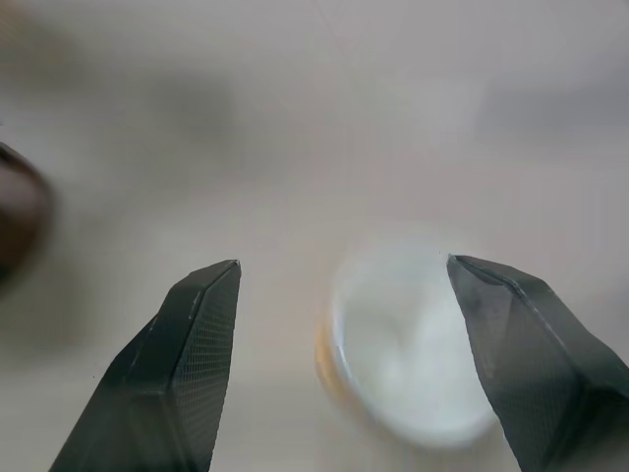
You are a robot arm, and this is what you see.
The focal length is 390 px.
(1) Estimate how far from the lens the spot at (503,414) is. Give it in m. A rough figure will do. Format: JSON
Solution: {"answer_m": 0.08}
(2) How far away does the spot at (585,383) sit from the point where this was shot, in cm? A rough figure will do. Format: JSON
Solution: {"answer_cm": 6}
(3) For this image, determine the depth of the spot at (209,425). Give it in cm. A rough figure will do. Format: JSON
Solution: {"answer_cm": 7}
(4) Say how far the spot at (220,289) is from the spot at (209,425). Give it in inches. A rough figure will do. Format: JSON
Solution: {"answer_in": 1}
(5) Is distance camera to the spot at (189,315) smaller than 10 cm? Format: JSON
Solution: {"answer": true}
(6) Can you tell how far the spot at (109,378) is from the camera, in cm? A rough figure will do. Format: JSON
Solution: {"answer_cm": 6}
